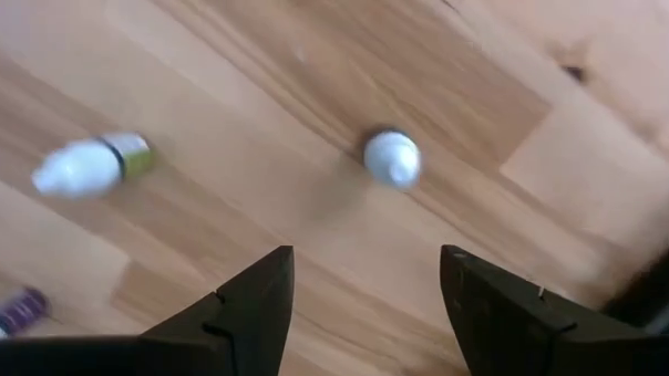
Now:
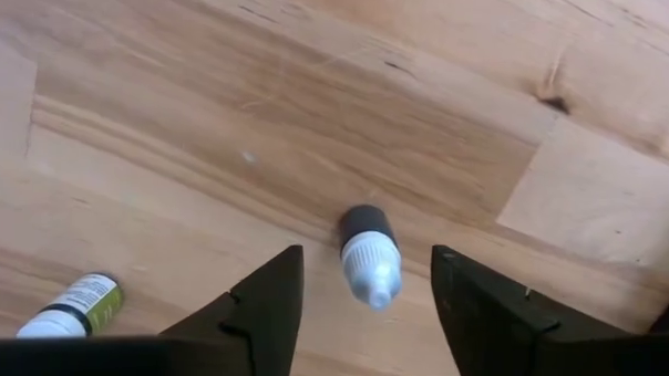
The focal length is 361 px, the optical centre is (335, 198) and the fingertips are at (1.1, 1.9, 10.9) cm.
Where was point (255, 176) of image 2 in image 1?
[299, 73]
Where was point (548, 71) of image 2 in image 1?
[576, 42]
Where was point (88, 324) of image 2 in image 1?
[122, 164]
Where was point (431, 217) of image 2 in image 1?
[444, 151]
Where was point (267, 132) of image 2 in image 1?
[320, 34]
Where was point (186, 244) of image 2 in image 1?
[221, 124]
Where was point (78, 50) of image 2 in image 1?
out of view
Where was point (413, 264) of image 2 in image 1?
[419, 192]
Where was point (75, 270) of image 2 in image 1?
[114, 124]
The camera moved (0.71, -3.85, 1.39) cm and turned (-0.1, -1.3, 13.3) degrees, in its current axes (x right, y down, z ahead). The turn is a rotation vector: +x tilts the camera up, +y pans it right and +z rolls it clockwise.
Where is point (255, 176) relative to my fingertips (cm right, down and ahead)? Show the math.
Match in image 1: (299, 73)
Lens distortion: small
Corrected for the turn = (299, 73) rotated by (0.1, 1.3, -13.3) degrees = (279, 83)
Parallax in y = 83 − 176 = -93 px
Pixels from centre = 83 − 198 = -115 px
Depth = (focal length × move down − pixels from centre × move ahead) ÷ parallax = (361 × (-3.85) − (-115) × 1.39) ÷ (-93) = (-1389.85 − (-159.85)) ÷ (-93) = -1230 ÷ (-93) = 13.2 cm
Right of the camera = (x − centre x) × depth ÷ focal length = (255 − 335) × 13.2 ÷ 361 = -2.9 cm
Down from the camera = (y − centre y) × depth ÷ focal length = (176 − 198) × 13.2 ÷ 361 = -0.8 cm
From the fingertips = (right, down, depth) − fingertips = (-2.9, -0.8, 13.2) − (1.1, 1.9, 10.9) = (-4.0, -2.7, 2.3) cm
If I closed now, would that point be between the fingertips? no
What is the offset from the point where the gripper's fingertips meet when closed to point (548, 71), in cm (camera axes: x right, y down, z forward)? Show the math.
Match in image 1: (576, 42)
Lens distortion: small
Corrected for the turn = (576, 42) rotated by (0.1, 1.3, -13.3) degrees = (545, -14)
Parallax in y = -14 − 71 = -85 px
Pixels from centre = -14 − 198 = -212 px
Depth = (focal length × move down − pixels from centre × move ahead) ÷ parallax = (361 × (-3.85) − (-212) × 1.39) ÷ (-85) = (-1389.85 − (-294.68)) ÷ (-85) = -1095.17 ÷ (-85) = 12.9 cm
Right of the camera = (x − centre x) × depth ÷ focal length = (548 − 335) × 12.9 ÷ 361 = 7.6 cm
Down from the camera = (y − centre y) × depth ÷ focal length = (71 − 198) × 12.9 ÷ 361 = -4.5 cm
From the fingertips = (right, down, depth) − fingertips = (7.6, -4.5, 12.9) − (1.1, 1.9, 10.9) = (6.5, -6.4, 2.0) cm
If I closed now, would that point be between the fingertips? no
